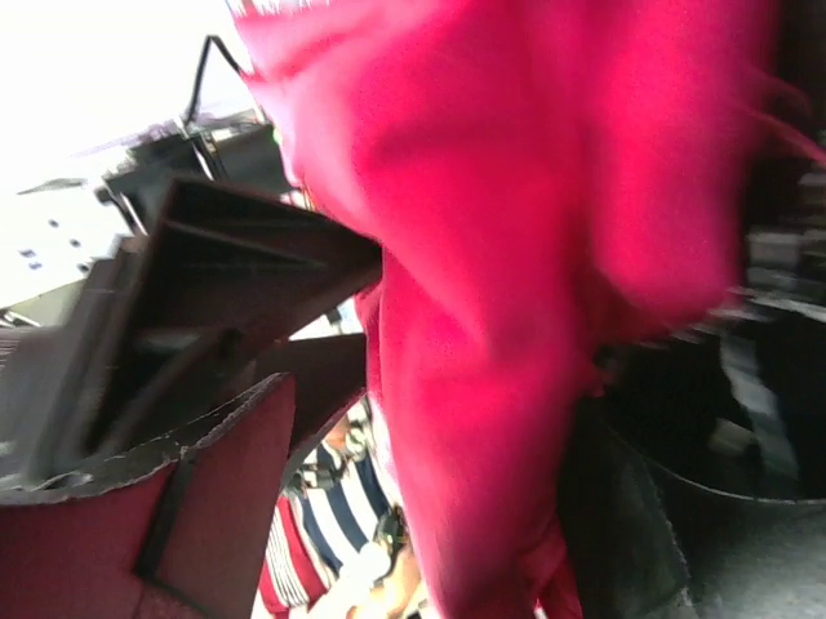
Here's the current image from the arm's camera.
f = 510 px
From the hand's current position, the red cloth at 537,155 is to the right.
The distance between the lens and the red cloth at 537,155 is 3.2 inches.
